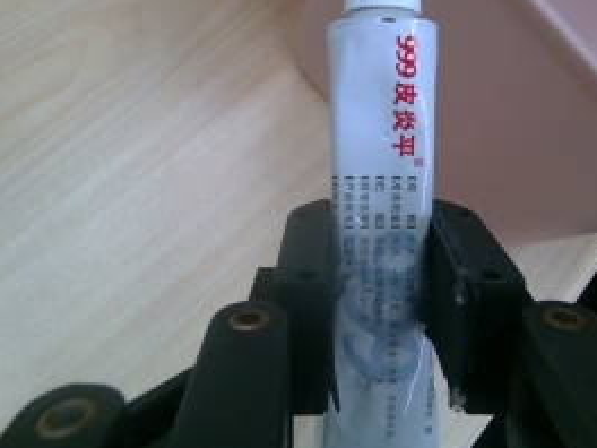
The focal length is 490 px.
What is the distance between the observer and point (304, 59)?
0.223 meters

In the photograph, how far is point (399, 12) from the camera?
81 millimetres

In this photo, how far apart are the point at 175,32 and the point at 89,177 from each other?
76 mm

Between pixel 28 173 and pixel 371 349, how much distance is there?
17.2 centimetres

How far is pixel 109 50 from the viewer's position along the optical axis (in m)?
0.216

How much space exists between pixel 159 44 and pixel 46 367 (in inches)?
5.57

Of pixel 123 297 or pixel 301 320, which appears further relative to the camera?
pixel 123 297

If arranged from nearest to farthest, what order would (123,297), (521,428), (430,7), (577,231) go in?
(521,428) → (430,7) → (577,231) → (123,297)

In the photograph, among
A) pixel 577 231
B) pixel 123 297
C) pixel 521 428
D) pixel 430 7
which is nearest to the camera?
pixel 521 428

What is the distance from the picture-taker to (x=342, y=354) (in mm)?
88

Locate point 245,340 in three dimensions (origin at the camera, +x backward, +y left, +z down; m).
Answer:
(-0.063, 0.007, 0.015)

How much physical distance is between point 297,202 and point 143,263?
7.1 cm

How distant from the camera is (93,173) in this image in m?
0.207

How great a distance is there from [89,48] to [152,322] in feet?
0.392

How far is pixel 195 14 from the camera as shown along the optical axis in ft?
0.745

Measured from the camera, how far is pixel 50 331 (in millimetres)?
196

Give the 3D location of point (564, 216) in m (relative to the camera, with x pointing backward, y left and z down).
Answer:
(-0.168, -0.095, -0.003)

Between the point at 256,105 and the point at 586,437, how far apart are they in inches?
7.92

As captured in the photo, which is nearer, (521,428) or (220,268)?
(521,428)

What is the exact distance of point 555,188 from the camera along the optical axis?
0.160 m

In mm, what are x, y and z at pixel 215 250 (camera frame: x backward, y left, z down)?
(-214, 35, 11)

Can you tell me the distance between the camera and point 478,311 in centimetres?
6.9

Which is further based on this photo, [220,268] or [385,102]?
[220,268]
